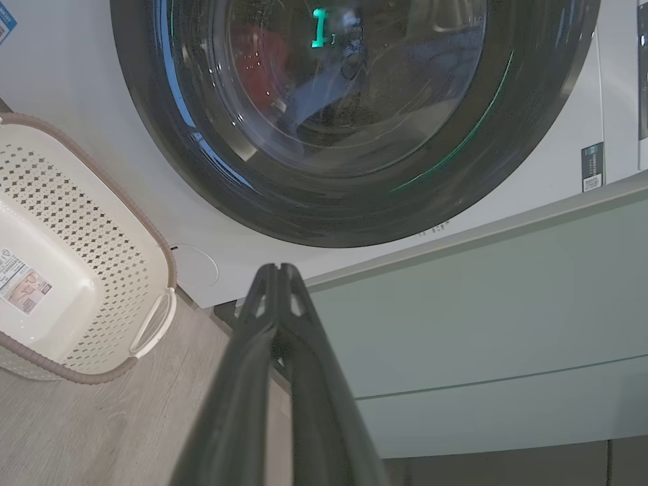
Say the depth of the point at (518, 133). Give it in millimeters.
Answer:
375 millimeters
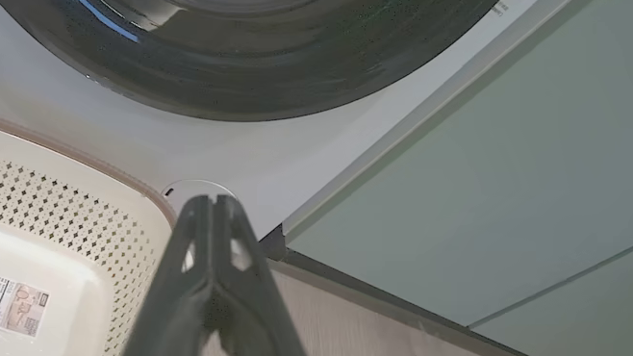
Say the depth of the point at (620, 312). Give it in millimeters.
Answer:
900 millimeters
